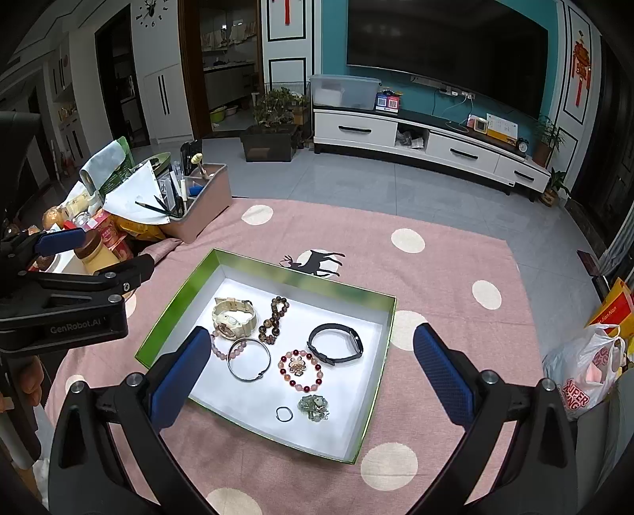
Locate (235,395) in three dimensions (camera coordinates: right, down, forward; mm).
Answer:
(-100, 179, 268)

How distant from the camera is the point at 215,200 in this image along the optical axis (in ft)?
1.644

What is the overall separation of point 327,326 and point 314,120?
165.9 centimetres

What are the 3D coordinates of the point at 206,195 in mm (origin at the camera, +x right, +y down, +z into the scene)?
(-226, -131, 469)

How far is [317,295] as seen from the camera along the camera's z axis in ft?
1.111

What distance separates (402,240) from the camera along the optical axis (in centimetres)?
47.1

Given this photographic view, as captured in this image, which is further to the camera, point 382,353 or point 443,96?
point 443,96

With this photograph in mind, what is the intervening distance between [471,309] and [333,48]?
6.510 feet

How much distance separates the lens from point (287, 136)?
1.560 meters

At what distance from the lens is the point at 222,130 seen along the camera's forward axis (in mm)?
2428

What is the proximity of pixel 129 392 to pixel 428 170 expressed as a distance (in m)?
1.999

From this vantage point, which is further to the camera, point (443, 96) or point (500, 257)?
point (443, 96)

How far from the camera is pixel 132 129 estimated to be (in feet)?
8.827

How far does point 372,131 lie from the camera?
153.2cm

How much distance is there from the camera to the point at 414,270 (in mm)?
416

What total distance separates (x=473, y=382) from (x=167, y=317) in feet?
1.090

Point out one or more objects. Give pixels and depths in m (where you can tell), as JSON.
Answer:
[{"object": "red-and-pink bracelet", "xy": [301, 369]}, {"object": "pink cloth", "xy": [435, 285], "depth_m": 0.390}, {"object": "box", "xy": [190, 283], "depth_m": 0.315}]

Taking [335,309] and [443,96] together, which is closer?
[335,309]
